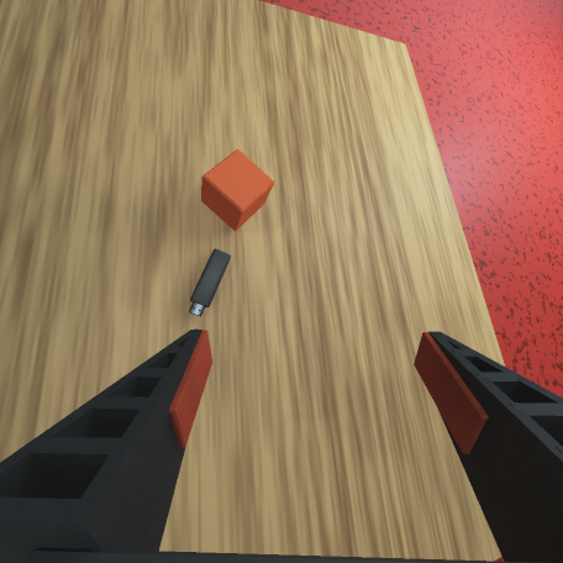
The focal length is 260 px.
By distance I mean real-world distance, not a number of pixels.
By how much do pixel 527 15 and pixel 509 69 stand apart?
0.216m

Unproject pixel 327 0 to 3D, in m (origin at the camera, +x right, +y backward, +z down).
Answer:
(0.056, -0.285, -0.339)

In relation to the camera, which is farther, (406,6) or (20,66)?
(406,6)

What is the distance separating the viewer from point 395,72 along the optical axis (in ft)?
0.953

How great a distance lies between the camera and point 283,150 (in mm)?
219

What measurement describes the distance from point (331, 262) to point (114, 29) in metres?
0.261

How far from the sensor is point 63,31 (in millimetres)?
182

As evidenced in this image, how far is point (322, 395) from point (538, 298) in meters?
0.257

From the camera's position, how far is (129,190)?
0.571 ft

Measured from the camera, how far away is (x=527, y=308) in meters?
0.265

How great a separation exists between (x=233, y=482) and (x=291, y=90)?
309 millimetres

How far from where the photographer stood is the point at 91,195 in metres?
0.166

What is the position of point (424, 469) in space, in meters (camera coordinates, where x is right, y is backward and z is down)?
(0.098, -0.197, 0.128)

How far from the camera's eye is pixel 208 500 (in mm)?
155

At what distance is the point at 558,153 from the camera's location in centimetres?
35.6
